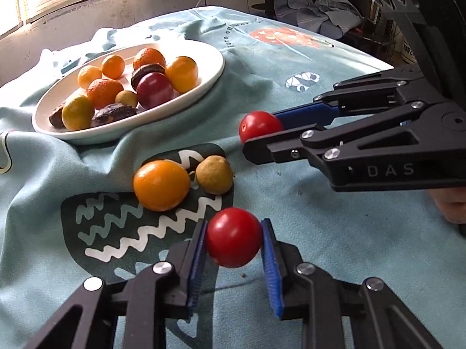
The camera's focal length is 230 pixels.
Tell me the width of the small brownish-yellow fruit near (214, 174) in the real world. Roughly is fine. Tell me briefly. That'd be about 3 cm.
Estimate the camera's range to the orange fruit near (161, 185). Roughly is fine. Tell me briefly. Approximately 14 cm.
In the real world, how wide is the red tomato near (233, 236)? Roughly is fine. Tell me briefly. roughly 3 cm
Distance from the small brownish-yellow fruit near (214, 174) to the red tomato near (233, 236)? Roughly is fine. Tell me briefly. Around 6 cm.
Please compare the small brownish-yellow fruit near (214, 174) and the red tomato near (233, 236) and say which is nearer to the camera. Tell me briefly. The red tomato is closer to the camera.
